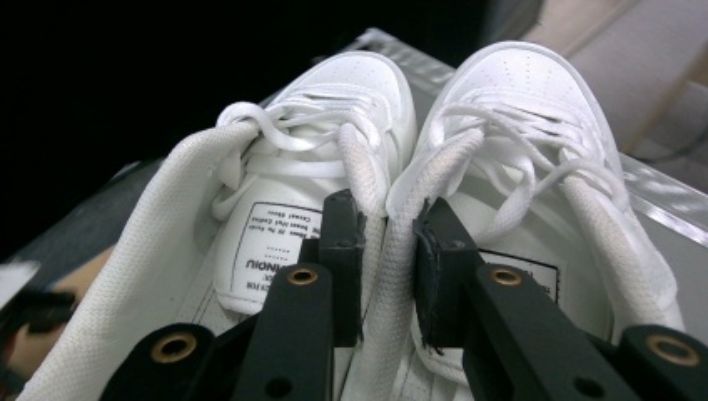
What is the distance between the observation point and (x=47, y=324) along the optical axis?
0.34 m

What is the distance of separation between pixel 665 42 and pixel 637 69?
230mm

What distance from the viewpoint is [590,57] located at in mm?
1549

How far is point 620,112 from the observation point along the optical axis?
1377 mm

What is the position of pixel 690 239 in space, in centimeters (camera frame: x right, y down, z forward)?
(26.7, 3.1, 28.6)

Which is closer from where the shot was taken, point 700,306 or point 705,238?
point 700,306

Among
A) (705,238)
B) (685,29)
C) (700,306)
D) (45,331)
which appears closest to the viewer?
(700,306)

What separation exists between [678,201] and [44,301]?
56.8cm

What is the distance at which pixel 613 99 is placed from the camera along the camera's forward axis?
141.2 centimetres

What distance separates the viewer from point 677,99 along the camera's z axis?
1380 mm

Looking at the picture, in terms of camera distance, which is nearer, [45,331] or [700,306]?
[700,306]

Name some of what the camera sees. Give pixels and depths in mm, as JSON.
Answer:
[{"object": "grey shelf", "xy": [667, 201], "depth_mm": 299}]

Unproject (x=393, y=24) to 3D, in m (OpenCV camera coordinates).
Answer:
(0.148, -0.649, 1.335)

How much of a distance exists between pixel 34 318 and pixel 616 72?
6.265 ft

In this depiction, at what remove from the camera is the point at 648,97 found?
4.596 ft

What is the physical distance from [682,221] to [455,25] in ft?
3.94

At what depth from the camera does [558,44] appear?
161.3 centimetres

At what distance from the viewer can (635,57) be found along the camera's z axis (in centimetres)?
152.3
